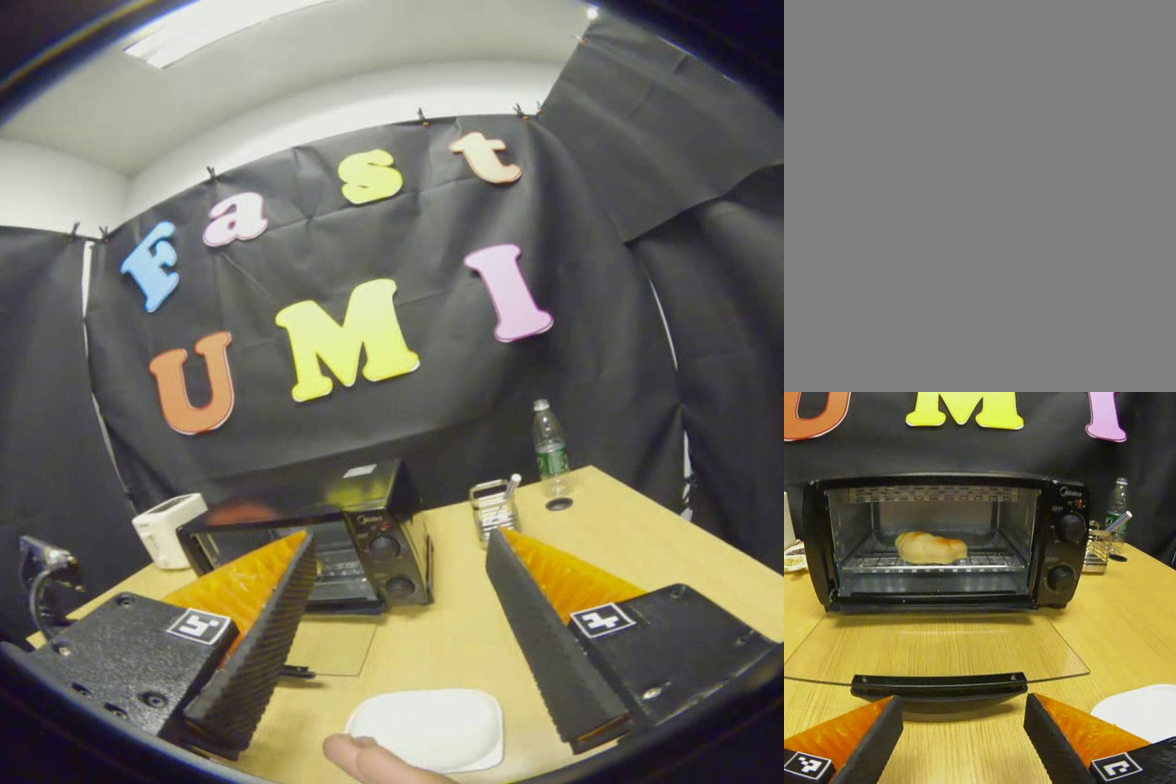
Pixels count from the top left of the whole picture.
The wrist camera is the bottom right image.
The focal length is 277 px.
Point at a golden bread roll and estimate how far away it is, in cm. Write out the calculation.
Pixel: (929, 547)
Opposite edges: (896, 548), (966, 548)
Apparent span = 966 - 896 = 70 px
True span: about 8.7 cm
Depth = focal length * true span / apparent span = 277 * 8.7 / 70 = 34.4 cm
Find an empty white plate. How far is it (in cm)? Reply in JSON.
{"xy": [1159, 715], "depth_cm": 17.4}
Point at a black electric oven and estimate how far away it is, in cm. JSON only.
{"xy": [1064, 542], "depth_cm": 30.6}
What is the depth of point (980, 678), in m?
0.20
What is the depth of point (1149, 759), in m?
0.06
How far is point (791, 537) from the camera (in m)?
0.57
